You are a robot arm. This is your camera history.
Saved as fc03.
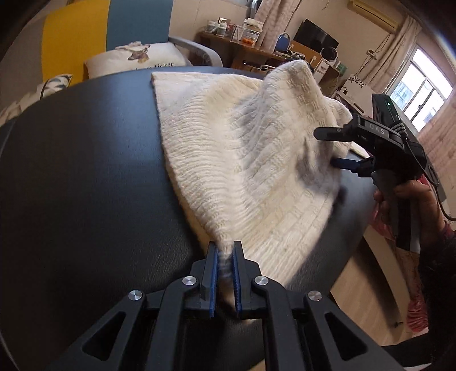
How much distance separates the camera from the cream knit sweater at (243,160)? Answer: roughly 7.2 in
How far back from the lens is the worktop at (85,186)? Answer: roughly 5.7 in
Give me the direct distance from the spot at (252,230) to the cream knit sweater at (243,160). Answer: roughly 3.1 in
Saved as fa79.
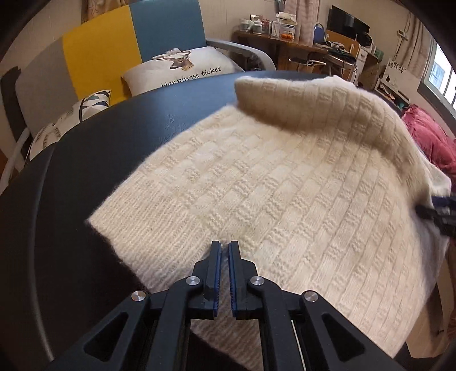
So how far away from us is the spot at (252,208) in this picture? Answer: roughly 5.8 in
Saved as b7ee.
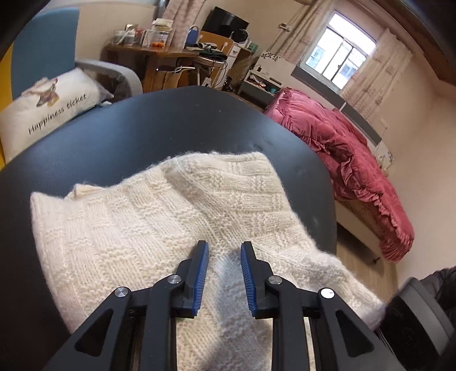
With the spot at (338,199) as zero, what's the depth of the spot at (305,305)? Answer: roughly -34.1 in
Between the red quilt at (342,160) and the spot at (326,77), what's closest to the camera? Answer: the red quilt at (342,160)
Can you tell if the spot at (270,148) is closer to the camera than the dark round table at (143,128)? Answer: no
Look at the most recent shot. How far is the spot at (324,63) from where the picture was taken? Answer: roughly 70.3 in
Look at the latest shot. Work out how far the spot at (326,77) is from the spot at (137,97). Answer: roughly 115.5 in
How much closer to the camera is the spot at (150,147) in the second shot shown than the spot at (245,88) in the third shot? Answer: 76.9 in
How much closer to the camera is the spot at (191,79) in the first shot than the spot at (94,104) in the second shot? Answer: 7.9 in
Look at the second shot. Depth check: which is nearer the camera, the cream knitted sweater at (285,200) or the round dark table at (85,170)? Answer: the cream knitted sweater
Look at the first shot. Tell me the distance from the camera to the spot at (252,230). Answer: roughly 5.7 in
